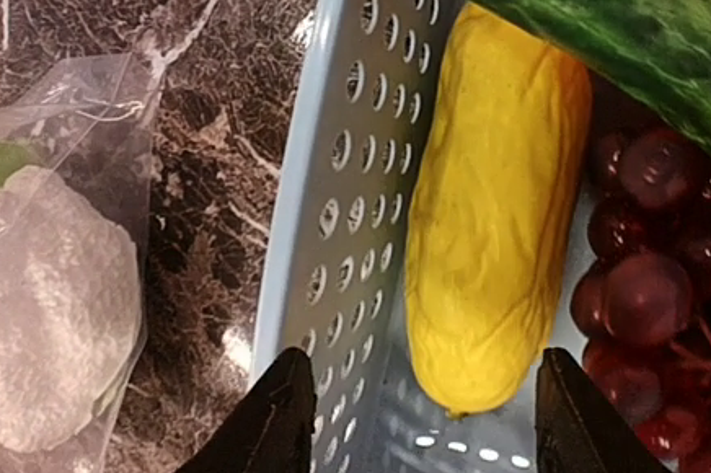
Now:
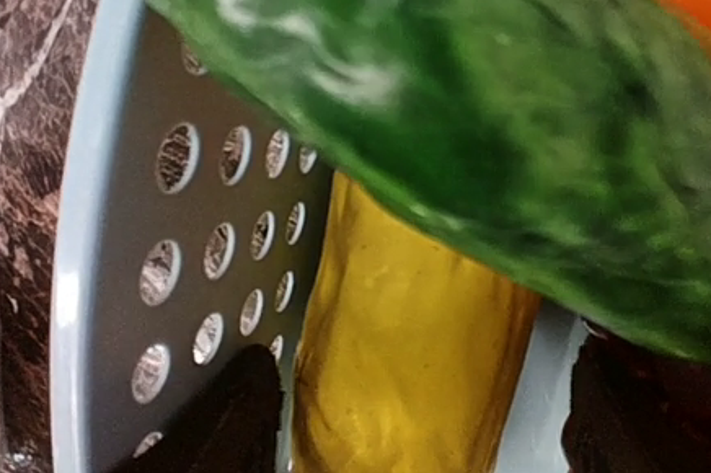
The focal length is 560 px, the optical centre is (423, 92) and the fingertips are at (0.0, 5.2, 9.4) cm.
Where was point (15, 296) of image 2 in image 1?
[164, 214]
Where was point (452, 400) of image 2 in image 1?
[523, 194]
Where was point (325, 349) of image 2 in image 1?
[436, 177]
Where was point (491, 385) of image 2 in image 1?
[550, 192]
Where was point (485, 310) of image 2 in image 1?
[542, 129]
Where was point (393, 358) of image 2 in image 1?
[482, 161]
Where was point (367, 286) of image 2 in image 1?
[466, 116]
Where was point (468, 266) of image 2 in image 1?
[531, 96]
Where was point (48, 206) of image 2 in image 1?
[203, 136]
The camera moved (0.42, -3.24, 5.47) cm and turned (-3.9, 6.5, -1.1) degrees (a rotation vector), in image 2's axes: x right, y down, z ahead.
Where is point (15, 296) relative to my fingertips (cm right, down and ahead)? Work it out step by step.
In image 1: (164, 214)
Lens distortion: too large to triangulate
Depth by eye ≈ 13.8 cm
Right of the camera ≈ -13.1 cm
Down from the camera ≈ 6.5 cm
From the fingertips = (right, down, depth) - fingertips = (-13.1, 6.5, 13.8) - (0.0, 5.2, 9.4) = (-13.1, 1.3, 4.4) cm
Would the fingertips close on that exact spot? no
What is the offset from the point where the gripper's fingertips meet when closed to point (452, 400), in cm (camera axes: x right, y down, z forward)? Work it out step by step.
In image 1: (523, 194)
Lens distortion: too large to triangulate
Depth by eye ≈ 7.8 cm
Right of the camera ≈ 0.5 cm
Down from the camera ≈ 4.8 cm
From the fingertips = (right, down, depth) - fingertips = (0.5, 4.8, 7.8) - (0.0, 5.2, 9.4) = (0.5, -0.4, -1.6) cm
Would the fingertips close on that exact spot? yes
